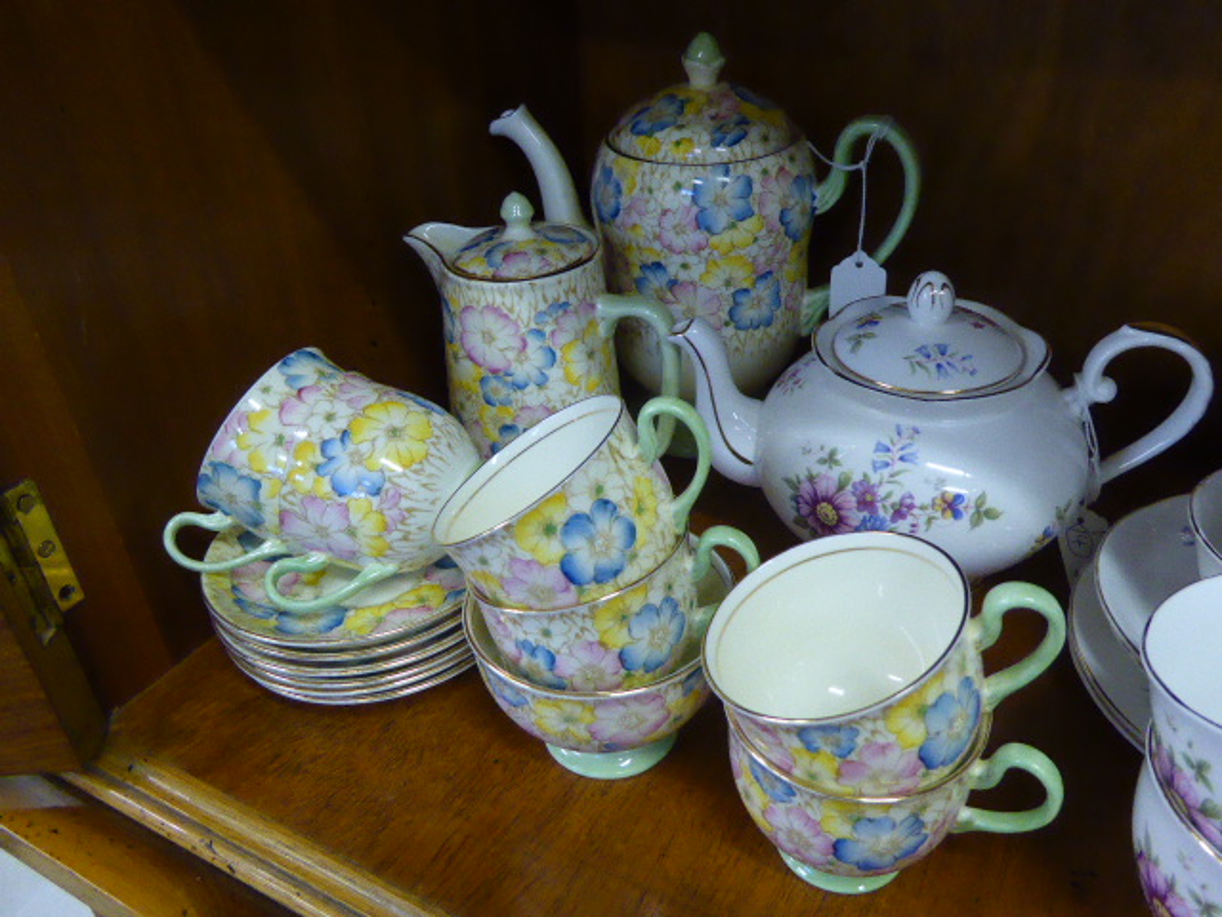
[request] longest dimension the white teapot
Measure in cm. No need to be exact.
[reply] 23
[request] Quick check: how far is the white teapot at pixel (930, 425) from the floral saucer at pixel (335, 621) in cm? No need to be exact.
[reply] 31
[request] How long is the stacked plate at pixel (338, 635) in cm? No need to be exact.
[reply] 13
